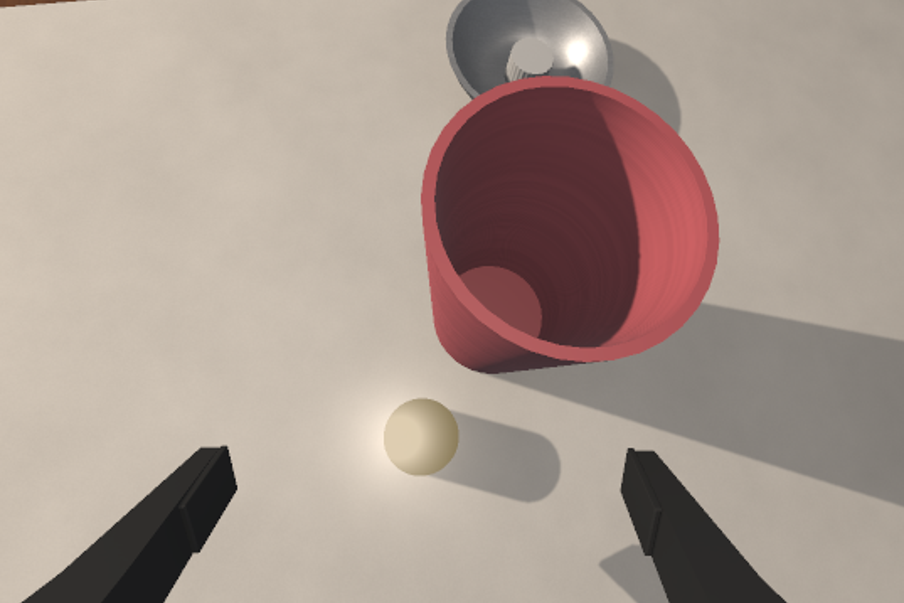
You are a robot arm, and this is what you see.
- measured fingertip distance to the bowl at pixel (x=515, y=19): 22.3 centimeters.
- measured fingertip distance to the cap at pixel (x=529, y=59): 19.2 centimeters.
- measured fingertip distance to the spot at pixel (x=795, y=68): 30.7 centimeters.
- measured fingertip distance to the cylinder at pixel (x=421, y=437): 5.3 centimeters.
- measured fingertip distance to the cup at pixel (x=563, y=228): 9.6 centimeters.
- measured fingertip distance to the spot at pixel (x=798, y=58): 31.4 centimeters.
